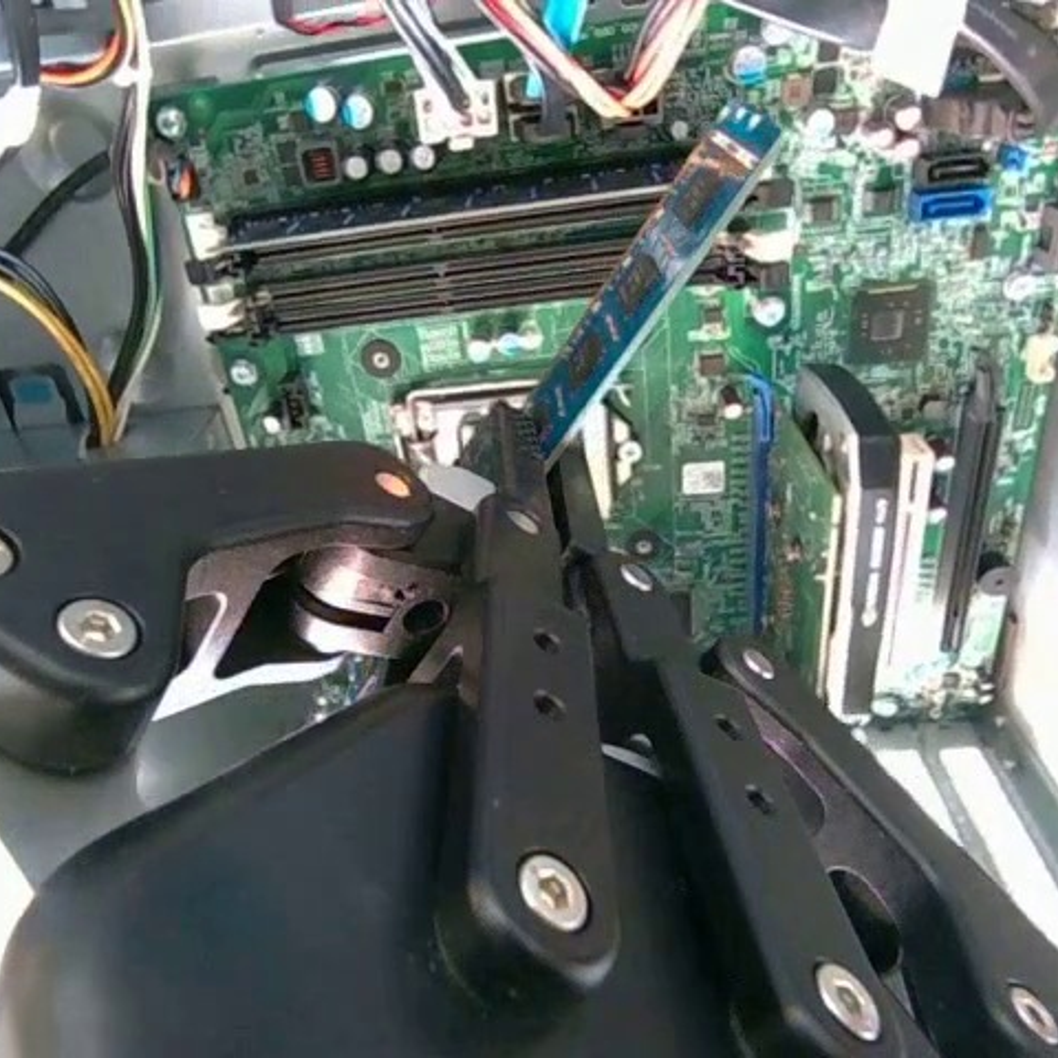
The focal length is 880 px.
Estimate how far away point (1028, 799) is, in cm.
28.9
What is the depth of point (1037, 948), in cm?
8.7
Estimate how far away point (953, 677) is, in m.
0.310
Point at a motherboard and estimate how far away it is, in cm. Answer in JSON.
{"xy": [397, 270], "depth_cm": 24.5}
